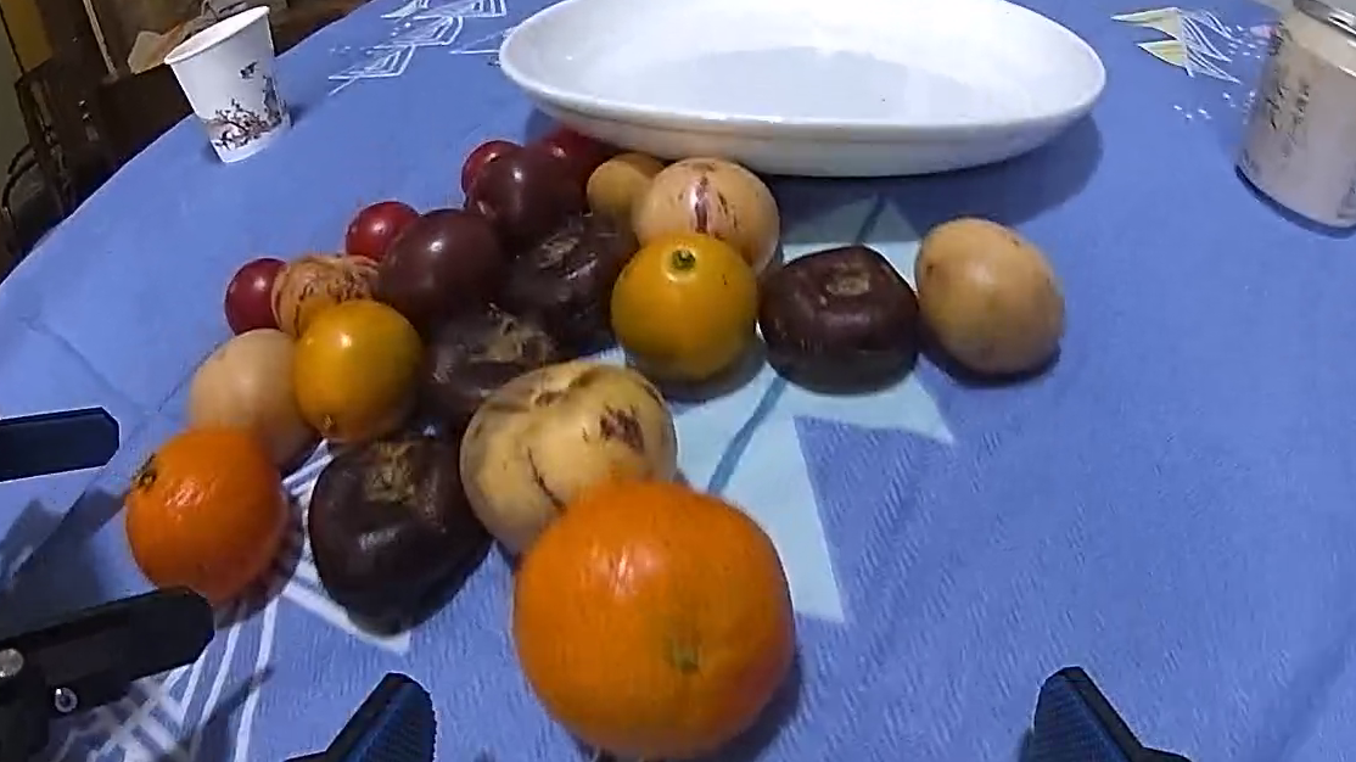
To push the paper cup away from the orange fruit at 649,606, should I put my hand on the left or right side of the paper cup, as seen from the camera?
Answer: right
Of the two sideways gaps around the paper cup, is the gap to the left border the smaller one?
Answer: yes
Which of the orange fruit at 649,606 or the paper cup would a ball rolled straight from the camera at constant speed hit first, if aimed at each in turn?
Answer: the orange fruit
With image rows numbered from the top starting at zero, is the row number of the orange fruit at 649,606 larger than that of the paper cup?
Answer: yes
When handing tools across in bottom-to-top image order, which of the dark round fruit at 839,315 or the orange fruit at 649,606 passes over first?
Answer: the orange fruit
